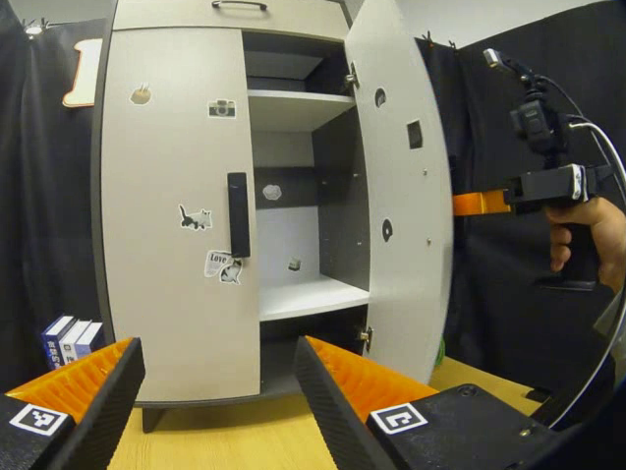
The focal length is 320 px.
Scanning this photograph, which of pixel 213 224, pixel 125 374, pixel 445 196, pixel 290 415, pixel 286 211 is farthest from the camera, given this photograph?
pixel 286 211

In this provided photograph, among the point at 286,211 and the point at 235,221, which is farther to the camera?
the point at 286,211

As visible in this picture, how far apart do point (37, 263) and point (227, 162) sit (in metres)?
0.74

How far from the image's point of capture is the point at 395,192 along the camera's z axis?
500mm

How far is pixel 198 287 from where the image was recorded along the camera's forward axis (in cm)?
46.9

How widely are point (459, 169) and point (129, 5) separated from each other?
1.07m

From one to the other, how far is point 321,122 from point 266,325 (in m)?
0.62

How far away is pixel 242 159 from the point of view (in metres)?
0.48

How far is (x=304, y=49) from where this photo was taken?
0.59m

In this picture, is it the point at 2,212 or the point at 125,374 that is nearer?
the point at 125,374

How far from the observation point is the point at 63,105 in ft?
2.19

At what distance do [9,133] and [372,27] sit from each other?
39.42 inches

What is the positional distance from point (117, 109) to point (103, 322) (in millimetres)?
400

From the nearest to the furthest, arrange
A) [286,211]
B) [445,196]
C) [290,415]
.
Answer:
[445,196] → [290,415] → [286,211]

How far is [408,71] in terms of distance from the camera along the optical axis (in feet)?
1.26

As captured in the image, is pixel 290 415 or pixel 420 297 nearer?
pixel 420 297

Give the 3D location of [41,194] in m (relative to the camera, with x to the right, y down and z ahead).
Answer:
(-0.793, -0.123, 0.670)

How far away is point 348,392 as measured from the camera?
110 mm

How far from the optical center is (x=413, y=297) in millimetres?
465

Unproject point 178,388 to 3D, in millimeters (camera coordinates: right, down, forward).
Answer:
(-222, 334, 483)

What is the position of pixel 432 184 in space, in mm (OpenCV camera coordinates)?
(166, -71, 401)

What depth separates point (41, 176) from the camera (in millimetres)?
663

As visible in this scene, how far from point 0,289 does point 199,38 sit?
862 mm
